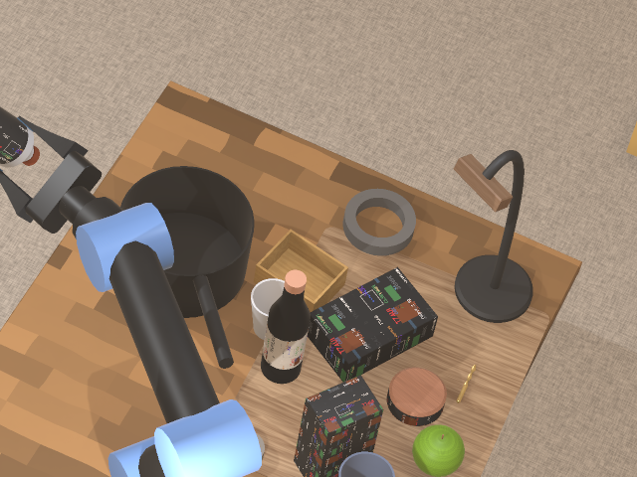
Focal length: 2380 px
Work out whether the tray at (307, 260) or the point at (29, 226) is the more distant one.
the point at (29, 226)
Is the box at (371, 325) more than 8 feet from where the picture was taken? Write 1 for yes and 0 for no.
1
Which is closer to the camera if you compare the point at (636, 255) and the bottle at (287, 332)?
the bottle at (287, 332)
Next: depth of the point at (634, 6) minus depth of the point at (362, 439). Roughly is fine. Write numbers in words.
six feet
